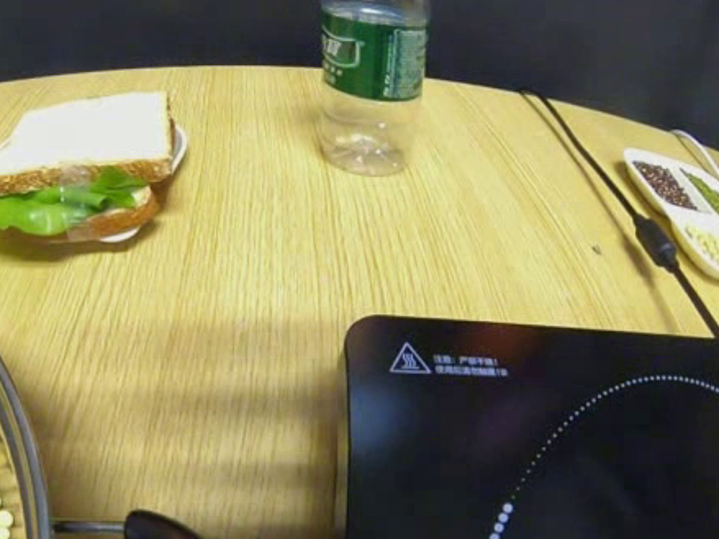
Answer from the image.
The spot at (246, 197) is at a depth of 32 cm.
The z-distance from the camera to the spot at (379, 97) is 30 cm.
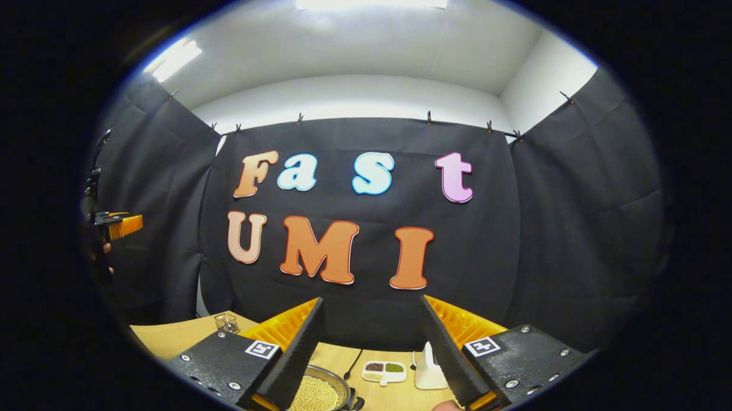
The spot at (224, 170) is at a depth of 102 cm.
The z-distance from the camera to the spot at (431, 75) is 175 cm.
